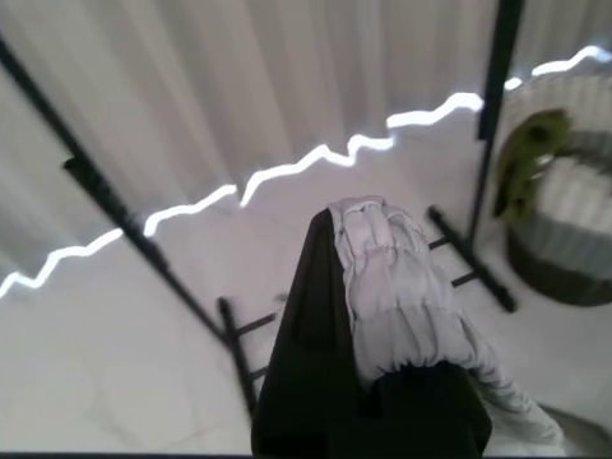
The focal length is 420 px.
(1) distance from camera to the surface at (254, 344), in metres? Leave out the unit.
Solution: 1.175
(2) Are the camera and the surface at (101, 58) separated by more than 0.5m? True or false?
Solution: true
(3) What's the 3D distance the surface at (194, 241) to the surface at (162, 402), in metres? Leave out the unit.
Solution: 0.545
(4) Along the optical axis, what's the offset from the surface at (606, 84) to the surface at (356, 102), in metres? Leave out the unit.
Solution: 0.561
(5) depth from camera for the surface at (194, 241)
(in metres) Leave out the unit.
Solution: 1.460
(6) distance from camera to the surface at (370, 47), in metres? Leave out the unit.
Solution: 1.329
